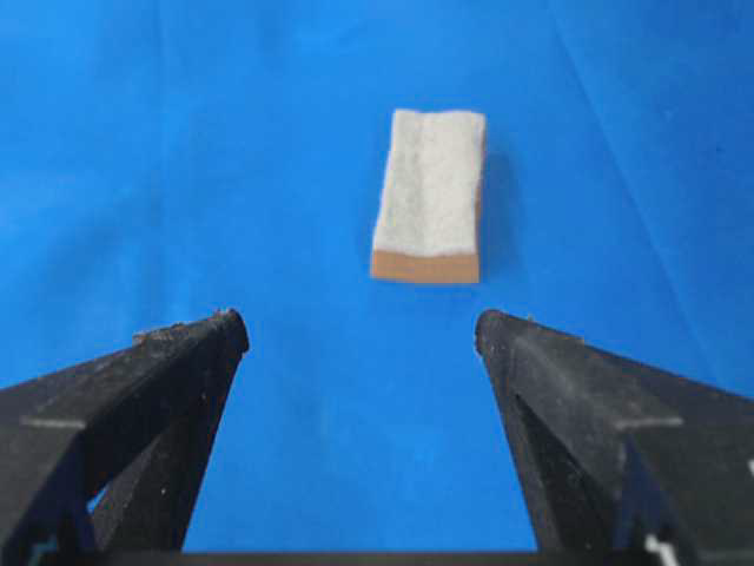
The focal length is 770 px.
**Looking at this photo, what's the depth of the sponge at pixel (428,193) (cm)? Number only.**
42

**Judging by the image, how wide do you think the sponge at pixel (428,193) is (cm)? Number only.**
5

